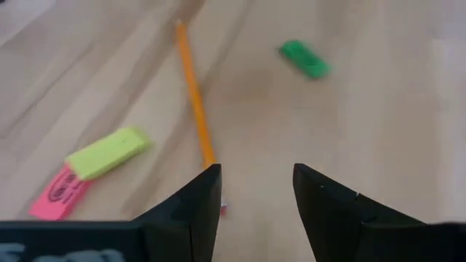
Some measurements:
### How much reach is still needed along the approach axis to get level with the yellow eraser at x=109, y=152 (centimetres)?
5 centimetres

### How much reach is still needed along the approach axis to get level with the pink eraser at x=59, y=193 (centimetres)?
3 centimetres

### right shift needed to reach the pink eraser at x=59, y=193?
No

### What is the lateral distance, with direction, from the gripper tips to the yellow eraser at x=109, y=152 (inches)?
4 inches left

